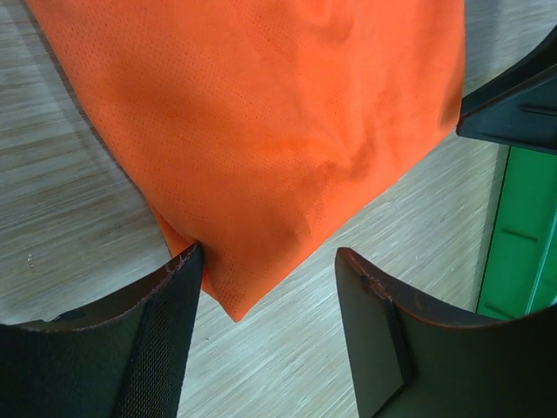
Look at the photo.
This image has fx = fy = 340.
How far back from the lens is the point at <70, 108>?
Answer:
In this image, the depth of the point at <70, 108> is roughly 119 millimeters.
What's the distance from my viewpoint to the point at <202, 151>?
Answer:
The photo places the point at <202, 151> at a depth of 139 millimeters.
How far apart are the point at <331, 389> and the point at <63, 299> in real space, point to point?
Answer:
From the point at <331, 389> to the point at <63, 299> it is 238 millimeters.
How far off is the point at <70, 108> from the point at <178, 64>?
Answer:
Going straight from the point at <178, 64> to the point at <70, 108> covers 41 millimeters.
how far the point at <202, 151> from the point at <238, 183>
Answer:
The 3D distance between the point at <202, 151> and the point at <238, 183> comes to 20 millimeters.
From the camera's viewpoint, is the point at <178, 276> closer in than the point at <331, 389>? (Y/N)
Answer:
Y
